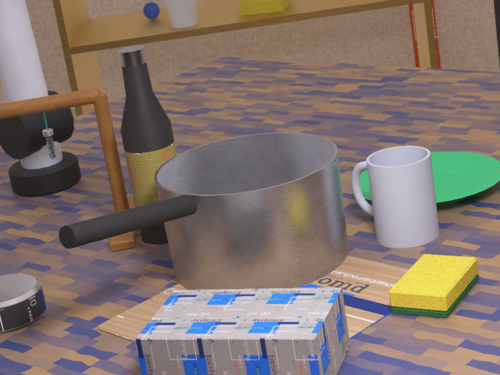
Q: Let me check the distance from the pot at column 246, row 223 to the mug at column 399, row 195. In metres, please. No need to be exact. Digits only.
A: 0.2
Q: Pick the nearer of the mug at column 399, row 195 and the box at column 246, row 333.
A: box
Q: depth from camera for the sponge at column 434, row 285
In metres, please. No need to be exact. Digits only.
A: 1.2
